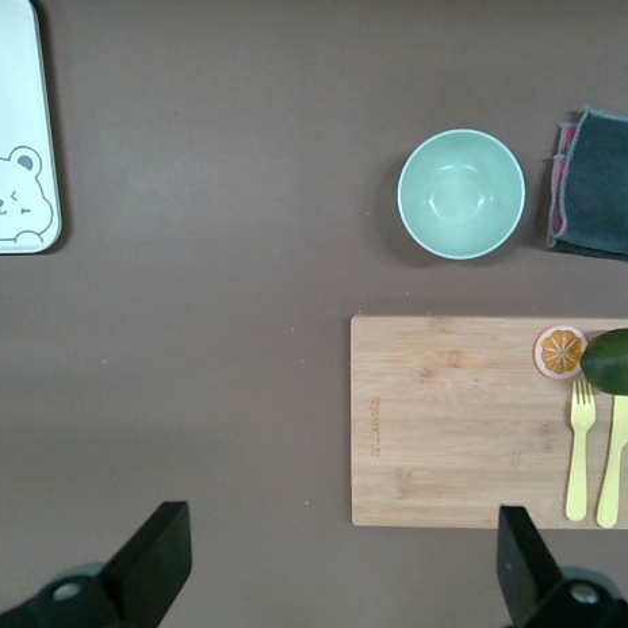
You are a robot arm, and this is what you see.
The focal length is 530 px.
1. Is the green bowl at pixel <463, 179> narrower than a width of 0.051 m? (yes/no)
No
2. Which direction, right or left, would a robot push the small white plate at pixel <3, 192> to get it to the wooden cutting board at pixel <463, 433>?
right
3. Taking the green bowl at pixel <463, 179> as the reference point, is the small white plate at pixel <3, 192> to the right or to the left in the picture?
left
